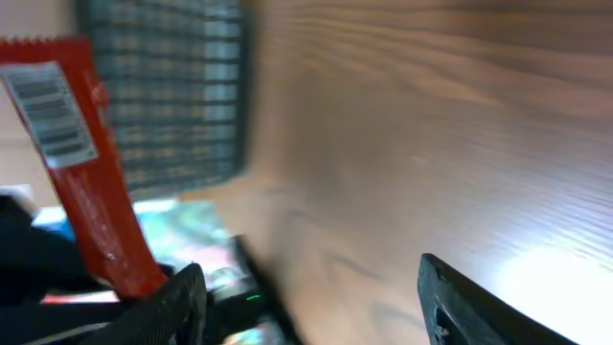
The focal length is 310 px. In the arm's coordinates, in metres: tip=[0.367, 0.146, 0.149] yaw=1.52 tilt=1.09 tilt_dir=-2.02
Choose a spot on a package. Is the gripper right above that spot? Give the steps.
Package: at (50, 80)
Going straight down, the gripper lands at: (551, 223)
Offset right in the image ≈ -0.061 m
Offset up in the image ≈ 0.065 m
Image right, in the arm's axes = (cos(yaw), sin(yaw)) = (cos(1.52), sin(1.52)) = (0.051, 0.999)
Image up, in the arm's axes = (-sin(yaw), cos(yaw)) = (-0.999, 0.051)
Move = offset right · image right + offset up · image up = -0.061 · (0.051, 0.999) + 0.065 · (-0.999, 0.051) = (-0.068, -0.058) m
New position = tip + move = (0.367, 0.146) + (-0.068, -0.058) = (0.299, 0.088) m
Length of the move = √((-0.068)² + (-0.058)²) = 0.089 m
Lined up (within 0.02 m)? 0.089 ≥ 0.02, so no
